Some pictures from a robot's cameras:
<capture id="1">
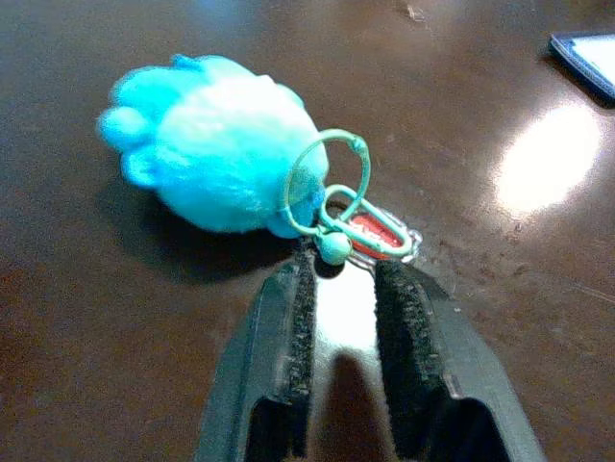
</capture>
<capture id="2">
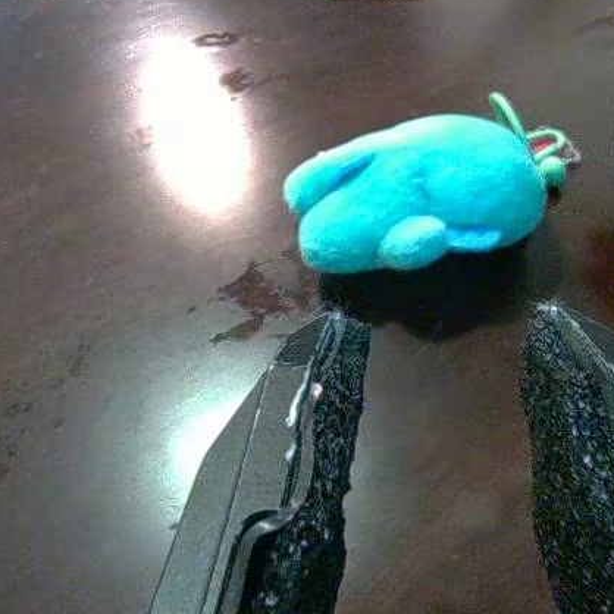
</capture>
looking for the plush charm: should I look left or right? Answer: right
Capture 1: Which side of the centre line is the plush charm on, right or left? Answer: left
